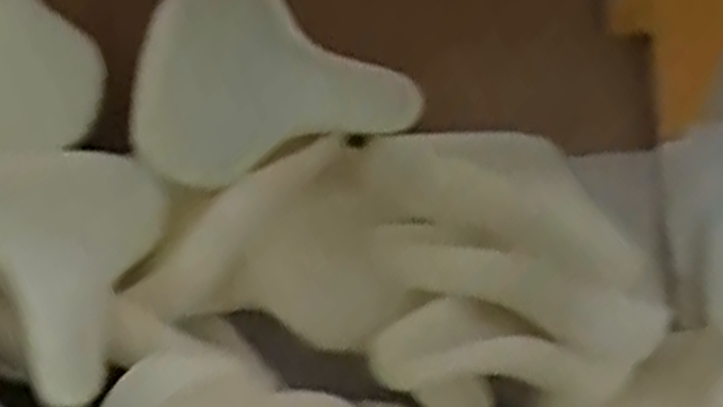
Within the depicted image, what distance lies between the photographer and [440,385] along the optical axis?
92.0 cm

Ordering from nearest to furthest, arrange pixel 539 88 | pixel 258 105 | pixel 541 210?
pixel 541 210 < pixel 258 105 < pixel 539 88

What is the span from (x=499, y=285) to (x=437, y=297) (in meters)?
0.05

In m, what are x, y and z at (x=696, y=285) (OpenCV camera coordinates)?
(0.301, 0.074, 0.942)

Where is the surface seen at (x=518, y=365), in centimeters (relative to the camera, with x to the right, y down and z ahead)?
(13.1, 13.5, 87.2)

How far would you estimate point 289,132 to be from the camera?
0.90 metres

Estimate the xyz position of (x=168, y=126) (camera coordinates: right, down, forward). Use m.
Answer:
(-0.169, -0.068, 0.921)

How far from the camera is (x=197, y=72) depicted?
0.91 meters

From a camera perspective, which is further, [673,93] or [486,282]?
[673,93]

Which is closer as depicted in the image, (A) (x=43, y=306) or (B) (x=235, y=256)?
(A) (x=43, y=306)

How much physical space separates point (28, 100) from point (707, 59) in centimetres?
64.8

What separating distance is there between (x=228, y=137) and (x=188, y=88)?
55 millimetres

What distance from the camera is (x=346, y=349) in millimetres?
922

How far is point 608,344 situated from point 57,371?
1.406ft

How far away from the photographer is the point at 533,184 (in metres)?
0.80

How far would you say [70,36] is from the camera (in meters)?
0.98

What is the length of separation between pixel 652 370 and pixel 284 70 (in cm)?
38.4

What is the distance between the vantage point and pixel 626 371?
82.1 cm

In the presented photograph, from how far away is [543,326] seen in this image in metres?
0.85

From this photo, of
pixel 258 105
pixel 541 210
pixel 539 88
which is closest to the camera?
pixel 541 210

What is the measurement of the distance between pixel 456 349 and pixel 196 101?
0.31 metres

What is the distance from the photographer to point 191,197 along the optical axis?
3.047 ft
